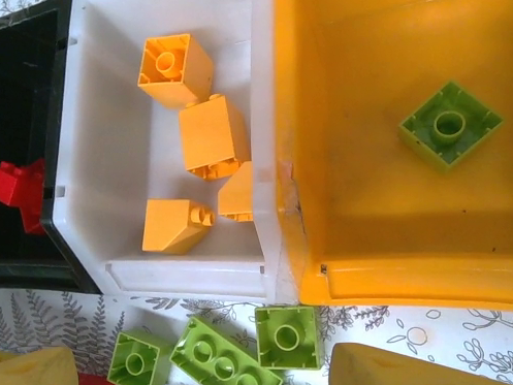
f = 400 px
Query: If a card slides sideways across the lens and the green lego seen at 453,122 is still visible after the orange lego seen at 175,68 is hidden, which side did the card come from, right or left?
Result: Left.
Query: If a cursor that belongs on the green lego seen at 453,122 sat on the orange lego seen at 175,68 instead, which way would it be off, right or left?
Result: Left.
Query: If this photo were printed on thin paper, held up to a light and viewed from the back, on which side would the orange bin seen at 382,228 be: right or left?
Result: Left.
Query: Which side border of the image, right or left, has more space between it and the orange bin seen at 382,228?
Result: Left.
